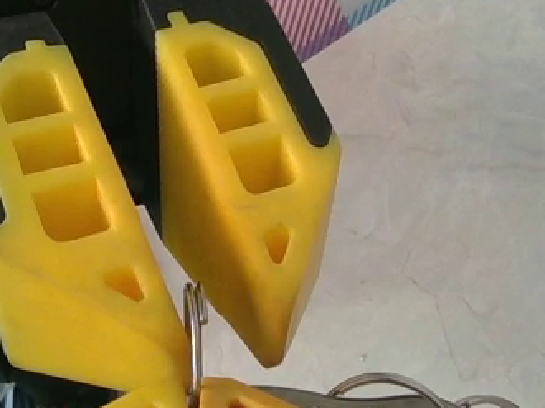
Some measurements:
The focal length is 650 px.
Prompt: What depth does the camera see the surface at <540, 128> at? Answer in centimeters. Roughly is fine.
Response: Approximately 49 cm.

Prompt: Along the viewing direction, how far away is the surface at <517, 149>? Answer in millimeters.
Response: Looks like 490 mm.

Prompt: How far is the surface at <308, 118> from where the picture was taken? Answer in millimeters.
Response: It's about 120 mm away.

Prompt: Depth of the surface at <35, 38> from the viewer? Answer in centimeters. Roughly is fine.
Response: It's roughly 12 cm from the lens.

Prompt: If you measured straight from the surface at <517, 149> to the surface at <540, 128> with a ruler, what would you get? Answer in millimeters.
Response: Just about 23 mm.

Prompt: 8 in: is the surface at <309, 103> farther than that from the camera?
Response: No.

